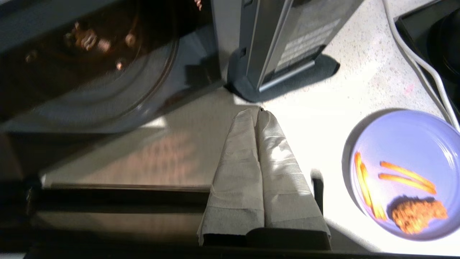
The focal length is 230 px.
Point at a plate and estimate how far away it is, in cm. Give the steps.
Pixel: (406, 144)
Opposite edges: (401, 110), (401, 237)
Span in pixels = 237 - 110 = 127 px
Real span ≈ 18.8 cm
Depth = focal length · real span / span in pixels = 230 · 18.8 / 127 = 34.0 cm
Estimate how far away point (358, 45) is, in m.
0.372
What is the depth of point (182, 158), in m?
0.353
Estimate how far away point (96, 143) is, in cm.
35.6
